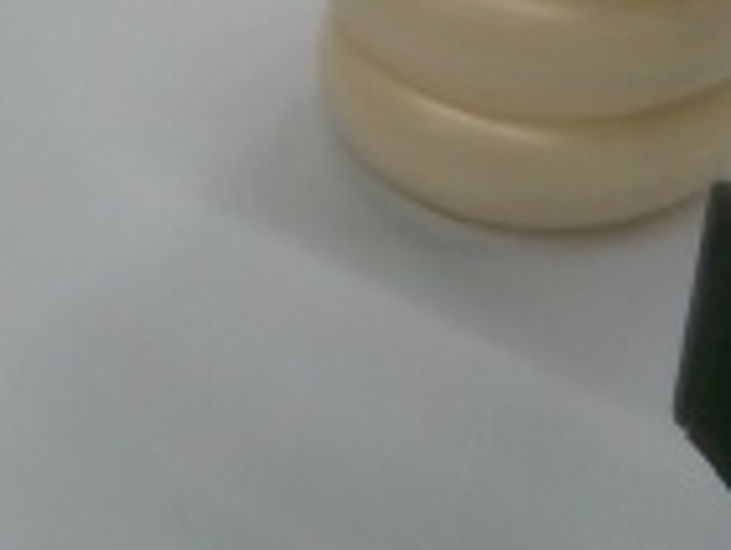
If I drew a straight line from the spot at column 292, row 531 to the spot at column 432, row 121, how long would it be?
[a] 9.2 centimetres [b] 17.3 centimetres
[a]
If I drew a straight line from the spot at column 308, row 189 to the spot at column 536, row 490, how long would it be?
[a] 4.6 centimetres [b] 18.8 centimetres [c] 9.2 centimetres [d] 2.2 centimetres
[c]
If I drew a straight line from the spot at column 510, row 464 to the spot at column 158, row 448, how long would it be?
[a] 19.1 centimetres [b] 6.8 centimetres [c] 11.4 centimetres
[b]
